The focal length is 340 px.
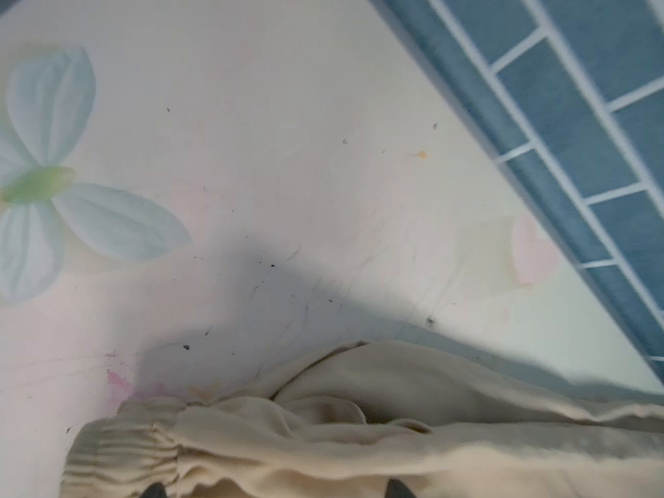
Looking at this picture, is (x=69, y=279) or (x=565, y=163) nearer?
(x=69, y=279)

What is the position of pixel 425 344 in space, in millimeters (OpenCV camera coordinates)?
(61, 62, 239)

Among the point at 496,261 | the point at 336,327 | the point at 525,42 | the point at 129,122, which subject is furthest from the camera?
the point at 496,261

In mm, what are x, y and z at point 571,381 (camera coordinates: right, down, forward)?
(194, 104, 309)

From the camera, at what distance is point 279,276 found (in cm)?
19.5

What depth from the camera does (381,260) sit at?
0.764 feet

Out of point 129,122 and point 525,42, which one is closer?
point 129,122

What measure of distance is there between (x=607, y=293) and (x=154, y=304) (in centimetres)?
37.0

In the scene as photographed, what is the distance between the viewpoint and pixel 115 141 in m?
0.17

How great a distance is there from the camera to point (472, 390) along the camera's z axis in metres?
0.23

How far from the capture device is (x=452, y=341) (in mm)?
252

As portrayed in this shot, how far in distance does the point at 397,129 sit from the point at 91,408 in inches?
9.60

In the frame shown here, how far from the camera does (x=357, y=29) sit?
25.6 centimetres

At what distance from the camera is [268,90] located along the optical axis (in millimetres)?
214

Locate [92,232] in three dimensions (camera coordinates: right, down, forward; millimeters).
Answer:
(-117, -8, 153)

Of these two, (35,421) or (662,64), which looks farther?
(662,64)

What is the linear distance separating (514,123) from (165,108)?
9.66 inches

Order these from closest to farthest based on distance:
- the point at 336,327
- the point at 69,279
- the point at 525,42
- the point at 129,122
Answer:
1. the point at 69,279
2. the point at 129,122
3. the point at 336,327
4. the point at 525,42

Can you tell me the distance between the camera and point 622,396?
33.9cm

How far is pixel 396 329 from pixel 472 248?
90 mm

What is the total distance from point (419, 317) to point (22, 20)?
267 mm

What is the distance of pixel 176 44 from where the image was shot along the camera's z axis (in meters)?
0.19

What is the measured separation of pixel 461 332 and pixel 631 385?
8.27 inches
